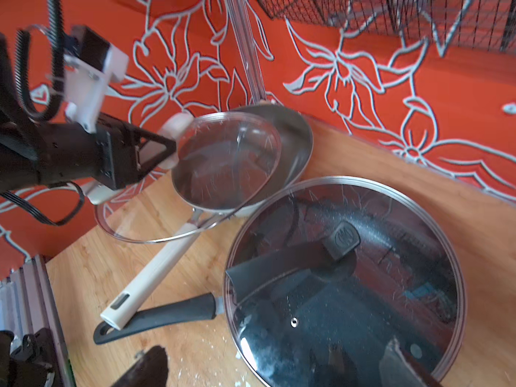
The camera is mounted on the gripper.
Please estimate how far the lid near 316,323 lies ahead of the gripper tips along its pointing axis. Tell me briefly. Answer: 15.3cm ahead.
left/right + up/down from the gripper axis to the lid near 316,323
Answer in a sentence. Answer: Go 4.8cm to the right and 15.4cm down.
